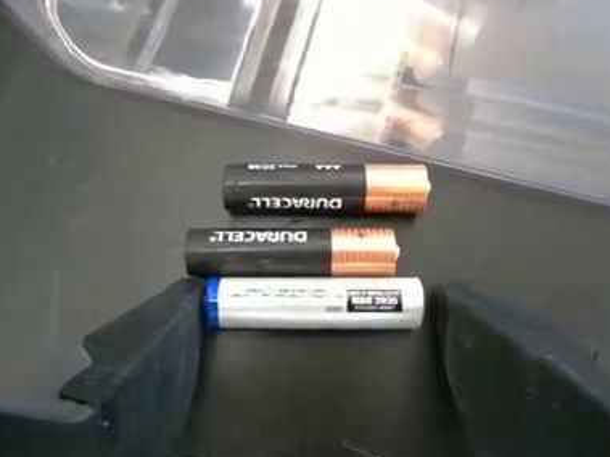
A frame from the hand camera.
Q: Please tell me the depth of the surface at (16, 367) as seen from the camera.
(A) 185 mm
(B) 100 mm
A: B
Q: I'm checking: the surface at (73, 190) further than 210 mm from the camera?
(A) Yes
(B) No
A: B
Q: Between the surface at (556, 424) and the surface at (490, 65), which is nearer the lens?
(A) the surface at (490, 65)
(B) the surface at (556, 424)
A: B
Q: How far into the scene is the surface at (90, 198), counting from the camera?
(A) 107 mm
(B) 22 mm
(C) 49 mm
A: A
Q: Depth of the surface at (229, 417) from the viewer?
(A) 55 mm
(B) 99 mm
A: B
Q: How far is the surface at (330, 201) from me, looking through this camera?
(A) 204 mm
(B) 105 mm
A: B
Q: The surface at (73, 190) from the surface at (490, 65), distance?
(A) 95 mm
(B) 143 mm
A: A
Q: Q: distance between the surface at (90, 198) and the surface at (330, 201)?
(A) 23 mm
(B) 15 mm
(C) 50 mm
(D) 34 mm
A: C
